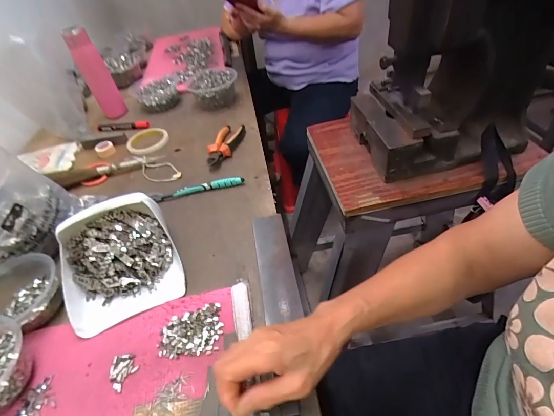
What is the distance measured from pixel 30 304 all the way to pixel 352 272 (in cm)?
56.4

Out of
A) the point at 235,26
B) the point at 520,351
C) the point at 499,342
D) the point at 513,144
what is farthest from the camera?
the point at 235,26

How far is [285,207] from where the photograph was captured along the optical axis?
4.954 feet

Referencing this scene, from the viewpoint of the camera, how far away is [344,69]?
47.84 inches

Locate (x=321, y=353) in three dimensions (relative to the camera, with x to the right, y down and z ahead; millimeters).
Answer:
(42, 136, 296)

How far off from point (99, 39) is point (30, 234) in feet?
3.50

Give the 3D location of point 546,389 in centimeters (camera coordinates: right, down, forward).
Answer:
(21.4, 14.3, 25.1)

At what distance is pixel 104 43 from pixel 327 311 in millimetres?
1364

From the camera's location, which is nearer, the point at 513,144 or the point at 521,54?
the point at 521,54

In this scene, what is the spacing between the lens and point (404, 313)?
0.36m

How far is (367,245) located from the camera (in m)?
0.64

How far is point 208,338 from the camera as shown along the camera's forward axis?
1.260 ft

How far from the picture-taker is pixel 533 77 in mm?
558

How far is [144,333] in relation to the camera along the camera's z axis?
0.41 metres

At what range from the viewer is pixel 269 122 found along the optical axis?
2306 millimetres

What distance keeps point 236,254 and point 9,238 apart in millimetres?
329

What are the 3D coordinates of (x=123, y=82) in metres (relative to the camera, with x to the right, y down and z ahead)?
(-0.494, -0.402, 1.017)

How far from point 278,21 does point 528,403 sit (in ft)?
3.40

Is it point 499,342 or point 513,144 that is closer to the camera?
point 499,342

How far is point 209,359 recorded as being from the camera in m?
0.37

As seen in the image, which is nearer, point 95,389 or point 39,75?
point 95,389

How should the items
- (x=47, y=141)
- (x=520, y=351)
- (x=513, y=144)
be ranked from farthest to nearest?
1. (x=47, y=141)
2. (x=513, y=144)
3. (x=520, y=351)

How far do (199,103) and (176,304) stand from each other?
0.57 meters
